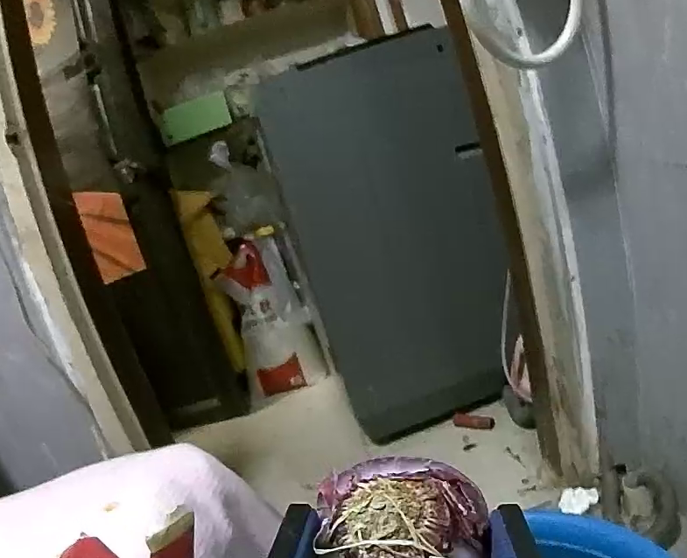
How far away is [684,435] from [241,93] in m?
1.686

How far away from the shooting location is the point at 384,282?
3.691ft

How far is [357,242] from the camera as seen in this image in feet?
3.612

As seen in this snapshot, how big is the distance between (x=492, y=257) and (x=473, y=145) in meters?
0.248

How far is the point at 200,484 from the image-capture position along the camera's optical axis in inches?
13.25

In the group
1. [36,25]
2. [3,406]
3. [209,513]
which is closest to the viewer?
[209,513]

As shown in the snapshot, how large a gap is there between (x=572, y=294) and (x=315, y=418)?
90.4 centimetres

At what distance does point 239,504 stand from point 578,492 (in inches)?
27.59

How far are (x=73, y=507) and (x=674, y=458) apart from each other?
2.731 feet

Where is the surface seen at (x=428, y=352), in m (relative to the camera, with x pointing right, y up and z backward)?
(0.187, -0.160, -1.172)

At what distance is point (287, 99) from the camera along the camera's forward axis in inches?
40.43

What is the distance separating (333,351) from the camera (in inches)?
45.32

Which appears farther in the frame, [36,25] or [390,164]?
[36,25]

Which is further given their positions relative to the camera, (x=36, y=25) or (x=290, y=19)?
(x=290, y=19)

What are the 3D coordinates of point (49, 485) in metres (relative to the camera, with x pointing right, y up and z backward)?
(-0.255, -0.161, -0.382)

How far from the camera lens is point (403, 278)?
1129 millimetres

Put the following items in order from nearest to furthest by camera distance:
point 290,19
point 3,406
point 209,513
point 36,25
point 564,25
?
point 209,513, point 564,25, point 3,406, point 36,25, point 290,19

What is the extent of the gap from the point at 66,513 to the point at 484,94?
0.745m

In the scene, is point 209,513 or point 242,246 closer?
point 209,513

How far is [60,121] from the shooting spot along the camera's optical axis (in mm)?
1419

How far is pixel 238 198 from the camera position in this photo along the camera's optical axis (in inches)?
67.08

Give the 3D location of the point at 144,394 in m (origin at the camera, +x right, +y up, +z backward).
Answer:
(-0.347, -0.188, -0.871)

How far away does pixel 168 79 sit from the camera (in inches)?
71.80
